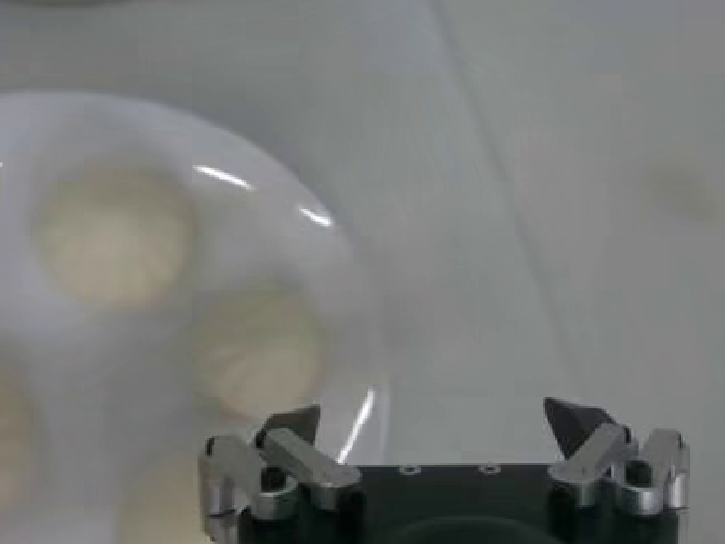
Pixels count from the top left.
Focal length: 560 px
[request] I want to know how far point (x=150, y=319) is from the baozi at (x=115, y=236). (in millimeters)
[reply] 51 mm or so.
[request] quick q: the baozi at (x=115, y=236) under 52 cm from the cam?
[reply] yep
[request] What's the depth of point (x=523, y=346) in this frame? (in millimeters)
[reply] I'd estimate 453 mm.
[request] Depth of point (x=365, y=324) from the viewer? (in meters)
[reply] About 0.380 m from the camera.
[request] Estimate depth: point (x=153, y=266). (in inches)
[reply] Roughly 13.2 in.
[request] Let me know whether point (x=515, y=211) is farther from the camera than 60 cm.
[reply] nope
